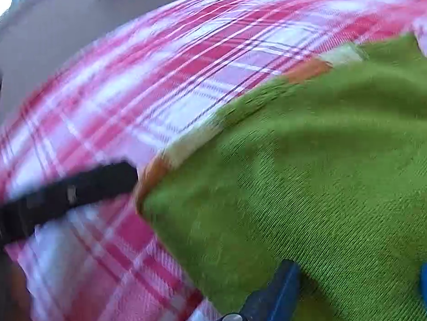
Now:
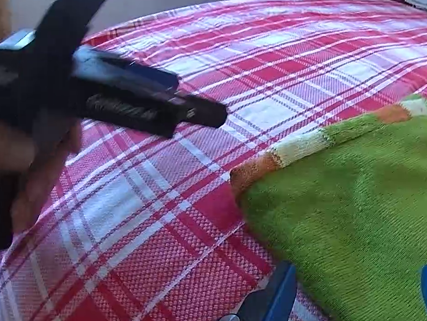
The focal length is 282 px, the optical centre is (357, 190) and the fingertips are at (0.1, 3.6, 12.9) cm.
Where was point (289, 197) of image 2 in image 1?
[183, 201]
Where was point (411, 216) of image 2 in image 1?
[329, 191]
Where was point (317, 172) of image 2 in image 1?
[210, 165]
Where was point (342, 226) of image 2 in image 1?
[243, 220]
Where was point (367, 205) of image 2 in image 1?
[269, 189]
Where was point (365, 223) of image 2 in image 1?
[269, 210]
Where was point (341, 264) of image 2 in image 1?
[244, 269]
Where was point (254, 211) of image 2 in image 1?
[154, 225]
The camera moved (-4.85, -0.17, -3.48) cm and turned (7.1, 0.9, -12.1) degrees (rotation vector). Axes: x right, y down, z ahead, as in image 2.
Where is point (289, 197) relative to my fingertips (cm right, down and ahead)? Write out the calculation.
Match in image 1: (183, 201)
Lens distortion: too large to triangulate
Depth ≈ 15.0 cm
Right of the camera = (x − centre x) × depth / focal length = (289 − 357) × 15.0 / 282 = -3.6 cm
Down from the camera = (y − centre y) × depth / focal length = (197 − 190) × 15.0 / 282 = 0.4 cm
Offset = (right, down, depth) − fingertips = (-3.6, 0.4, 15.0) − (0.1, 3.6, 12.9) = (-3.7, -3.2, 2.1) cm
Between the fingers? no
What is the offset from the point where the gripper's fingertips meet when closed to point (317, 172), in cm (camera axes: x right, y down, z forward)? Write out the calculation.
Match in image 1: (210, 165)
Lens distortion: too large to triangulate
Depth ≈ 16.2 cm
Right of the camera = (x − centre x) × depth / focal length = (317 − 357) × 16.2 / 282 = -2.3 cm
Down from the camera = (y − centre y) × depth / focal length = (172 − 190) × 16.2 / 282 = -1.0 cm
Offset = (right, down, depth) − fingertips = (-2.3, -1.0, 16.2) − (0.1, 3.6, 12.9) = (-2.4, -4.6, 3.3) cm
Between the fingers? no
